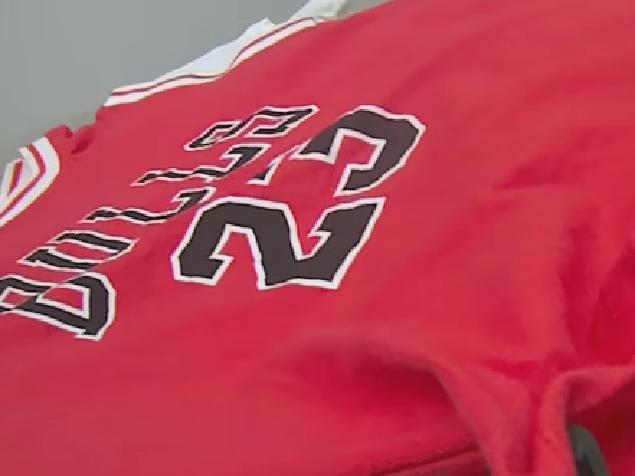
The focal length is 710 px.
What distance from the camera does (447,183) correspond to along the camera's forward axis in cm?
22.5

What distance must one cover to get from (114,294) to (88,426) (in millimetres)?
78

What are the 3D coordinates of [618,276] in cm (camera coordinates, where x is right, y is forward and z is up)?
(6.0, 13.8, -0.6)

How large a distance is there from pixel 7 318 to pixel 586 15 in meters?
0.235

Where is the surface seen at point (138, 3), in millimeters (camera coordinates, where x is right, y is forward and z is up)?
(-178, 911, 244)

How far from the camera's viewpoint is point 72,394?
232 mm

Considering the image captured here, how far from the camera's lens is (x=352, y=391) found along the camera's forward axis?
15.7 centimetres

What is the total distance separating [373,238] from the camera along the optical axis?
227 mm

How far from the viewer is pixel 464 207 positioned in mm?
204

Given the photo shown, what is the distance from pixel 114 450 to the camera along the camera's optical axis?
19.1cm

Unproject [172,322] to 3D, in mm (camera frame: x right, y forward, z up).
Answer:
(-45, 249, -28)

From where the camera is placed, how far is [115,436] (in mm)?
197

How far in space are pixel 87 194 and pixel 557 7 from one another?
22.8 centimetres

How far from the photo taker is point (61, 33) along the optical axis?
987 millimetres

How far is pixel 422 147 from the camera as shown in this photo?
0.835 ft
